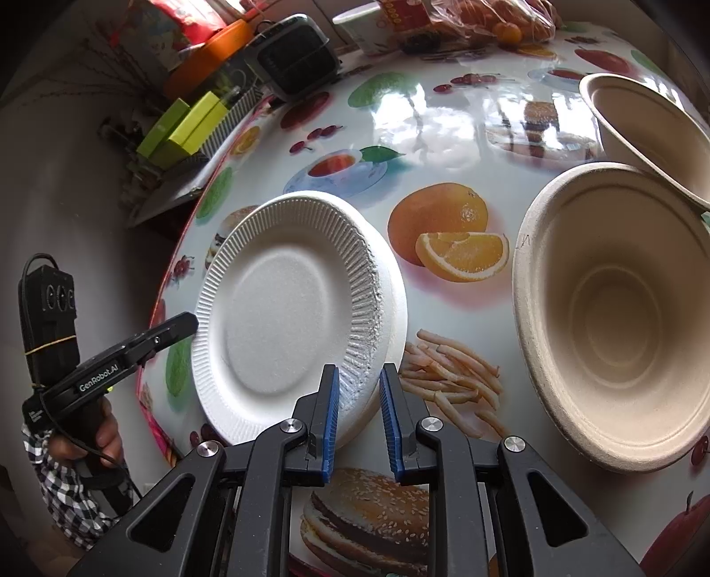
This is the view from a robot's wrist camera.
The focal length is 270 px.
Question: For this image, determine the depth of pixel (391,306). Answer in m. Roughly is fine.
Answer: 0.12 m.

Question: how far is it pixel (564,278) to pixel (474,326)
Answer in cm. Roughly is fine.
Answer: 5 cm.

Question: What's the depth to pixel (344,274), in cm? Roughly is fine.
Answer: 15 cm.

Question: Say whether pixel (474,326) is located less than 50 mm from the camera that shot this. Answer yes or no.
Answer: No.

